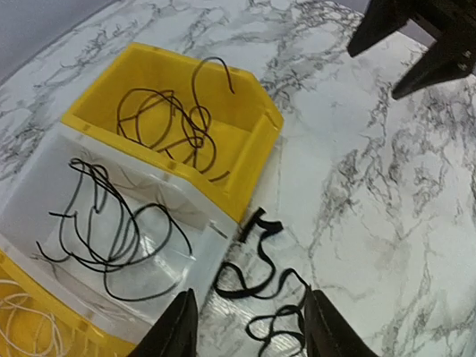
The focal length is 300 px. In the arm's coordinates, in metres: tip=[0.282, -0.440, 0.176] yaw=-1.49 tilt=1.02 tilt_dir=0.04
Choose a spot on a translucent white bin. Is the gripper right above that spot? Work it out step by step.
Translucent white bin: pixel (46, 184)
Spot straight below the gripper: (240, 319)
Error right in the image ≈ -0.176 m
Error up in the image ≈ 0.095 m
Image right, in the arm's axes = (cos(yaw), sin(yaw)) = (cos(-1.49), sin(-1.49)) = (0.081, -0.997)
Image up, in the arm's axes = (-sin(yaw), cos(yaw)) = (0.997, 0.081)
Move = error right × image right + error up × image up = -0.176 × (0.081, -0.997) + 0.095 × (0.997, 0.081) = (0.080, 0.183) m
Target = tip + move = (0.282, -0.440) + (0.080, 0.183) = (0.362, -0.257) m
Length of the move = √(0.080² + 0.183²) = 0.200 m
Lined up (within 0.02 m)? 0.200 ≥ 0.02, so no
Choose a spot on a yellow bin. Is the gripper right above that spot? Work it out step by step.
Yellow bin: pixel (245, 114)
Spot straight below the gripper: (240, 319)
Error right in the image ≈ 0.005 m
Error up in the image ≈ 0.193 m
Image right, in the arm's axes = (cos(yaw), sin(yaw)) = (cos(-1.49), sin(-1.49)) = (0.081, -0.997)
Image up, in the arm's axes = (-sin(yaw), cos(yaw)) = (0.997, 0.081)
Move = error right × image right + error up × image up = 0.005 × (0.081, -0.997) + 0.193 × (0.997, 0.081) = (0.193, 0.011) m
Target = tip + move = (0.282, -0.440) + (0.193, 0.011) = (0.475, -0.429) m
Length of the move = √(0.193² + 0.011²) = 0.193 m
Lined up (within 0.02 m)? 0.193 ≥ 0.02, so no
